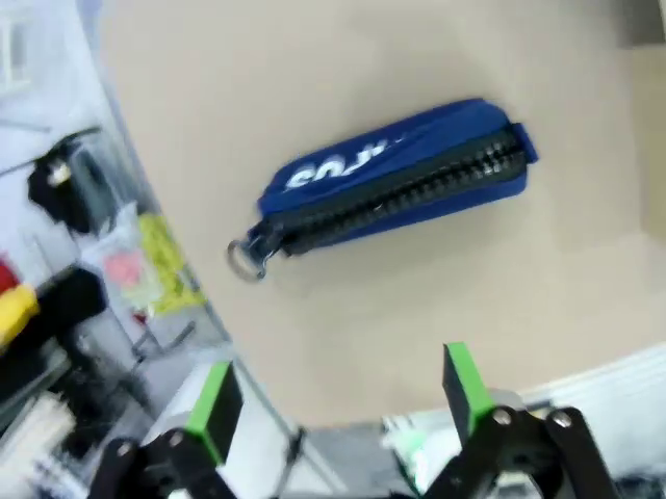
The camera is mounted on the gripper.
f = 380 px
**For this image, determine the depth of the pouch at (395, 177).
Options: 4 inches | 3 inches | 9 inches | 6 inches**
9 inches

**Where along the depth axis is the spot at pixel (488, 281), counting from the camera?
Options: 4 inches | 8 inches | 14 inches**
14 inches

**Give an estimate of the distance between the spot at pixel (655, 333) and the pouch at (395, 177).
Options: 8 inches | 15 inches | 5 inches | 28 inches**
15 inches

